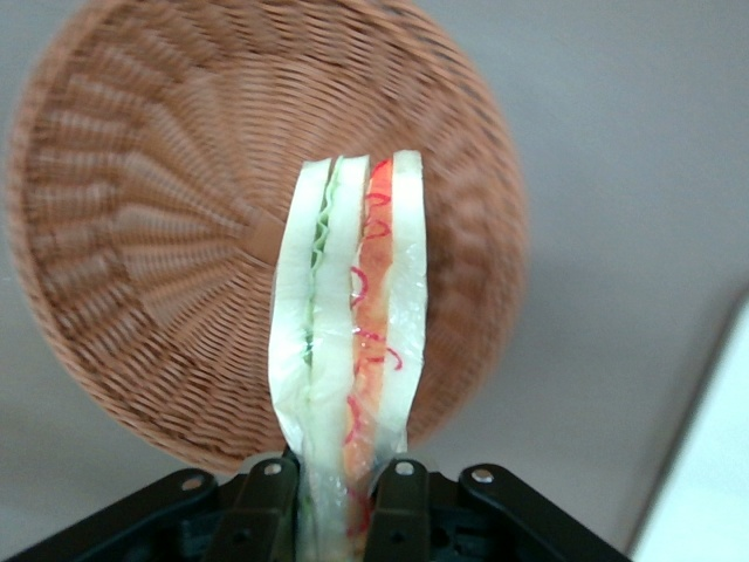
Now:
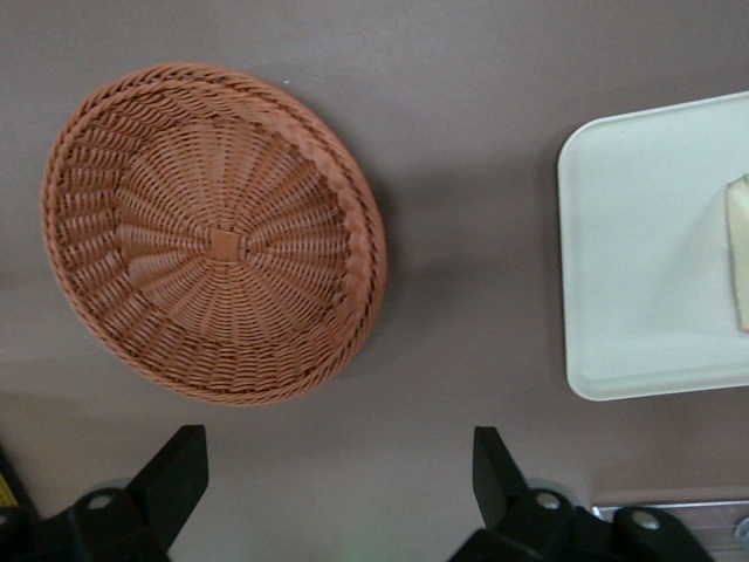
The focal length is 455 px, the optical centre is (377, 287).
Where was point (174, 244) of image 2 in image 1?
[200, 208]
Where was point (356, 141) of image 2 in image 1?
hidden
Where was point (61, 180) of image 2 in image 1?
[83, 51]
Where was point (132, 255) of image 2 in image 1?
[133, 199]
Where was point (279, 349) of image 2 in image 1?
hidden
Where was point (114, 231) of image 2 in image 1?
[123, 156]
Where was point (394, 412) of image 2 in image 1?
hidden
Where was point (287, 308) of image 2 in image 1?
hidden
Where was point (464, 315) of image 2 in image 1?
[534, 451]
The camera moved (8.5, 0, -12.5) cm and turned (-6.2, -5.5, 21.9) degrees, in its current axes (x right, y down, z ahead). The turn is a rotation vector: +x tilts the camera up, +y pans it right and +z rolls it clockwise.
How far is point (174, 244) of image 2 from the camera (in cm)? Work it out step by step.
In image 1: (200, 208)
Lens distortion: small
Without the rotation = (200, 208) rotated by (6.2, 5.5, -21.9) degrees = (220, 224)
Disparity in x = 220 - 174 = 46 px
Pixels from centre = 220 - 377 = -157 px
Depth = (focal length * move right - pixels from centre * move ahead) / disparity = (455 * 8.5 - (-157) * (-12.5)) / 46 = (3867.5 - 1962.5) / 46 = 1905 / 46 = 41.4 cm
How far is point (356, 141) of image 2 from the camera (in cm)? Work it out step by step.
In image 1: hidden, so can't triangulate
Depth: about 38.3 cm
